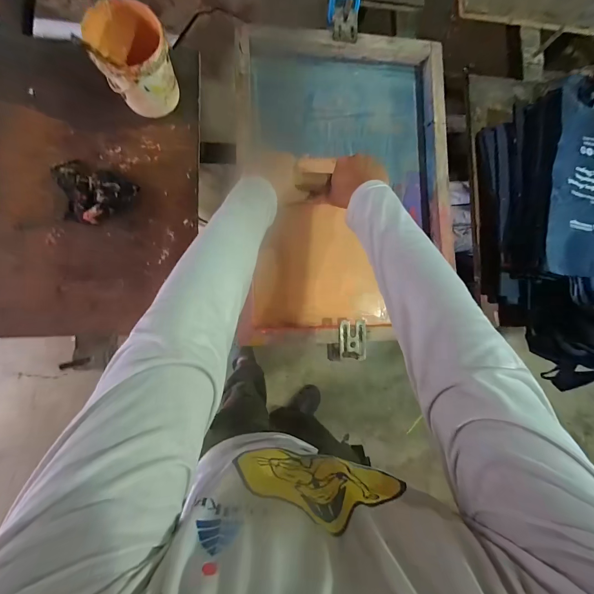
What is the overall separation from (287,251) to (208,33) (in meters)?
1.30

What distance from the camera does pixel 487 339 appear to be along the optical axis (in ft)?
0.86

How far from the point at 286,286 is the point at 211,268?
0.29 m

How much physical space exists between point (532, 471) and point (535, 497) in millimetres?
16

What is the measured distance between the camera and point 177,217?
56.9cm

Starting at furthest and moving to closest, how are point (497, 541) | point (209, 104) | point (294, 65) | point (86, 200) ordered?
1. point (209, 104)
2. point (294, 65)
3. point (86, 200)
4. point (497, 541)

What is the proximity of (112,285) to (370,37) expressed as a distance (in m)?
0.76

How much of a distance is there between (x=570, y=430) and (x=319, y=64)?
98.28 inches

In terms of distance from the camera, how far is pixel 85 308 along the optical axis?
1.767ft

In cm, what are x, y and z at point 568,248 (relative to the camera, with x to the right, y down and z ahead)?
(55.7, -10.0, 57.8)

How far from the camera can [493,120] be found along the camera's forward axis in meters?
0.70

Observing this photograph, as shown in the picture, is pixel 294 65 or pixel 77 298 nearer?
pixel 77 298

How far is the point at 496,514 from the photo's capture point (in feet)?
0.70

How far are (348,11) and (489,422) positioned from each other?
817mm

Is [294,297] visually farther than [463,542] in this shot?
Yes

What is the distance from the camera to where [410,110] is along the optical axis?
25.37 inches

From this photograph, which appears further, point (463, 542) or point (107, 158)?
point (107, 158)

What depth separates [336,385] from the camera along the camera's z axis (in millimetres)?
1407

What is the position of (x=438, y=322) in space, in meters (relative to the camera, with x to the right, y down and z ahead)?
(0.143, 0.026, 0.286)

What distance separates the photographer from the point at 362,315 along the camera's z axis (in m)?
0.58

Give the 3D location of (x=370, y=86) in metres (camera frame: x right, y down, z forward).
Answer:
(0.167, -0.483, 0.635)

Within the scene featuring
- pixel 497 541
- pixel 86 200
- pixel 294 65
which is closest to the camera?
pixel 497 541

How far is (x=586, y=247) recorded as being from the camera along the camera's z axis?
0.58m
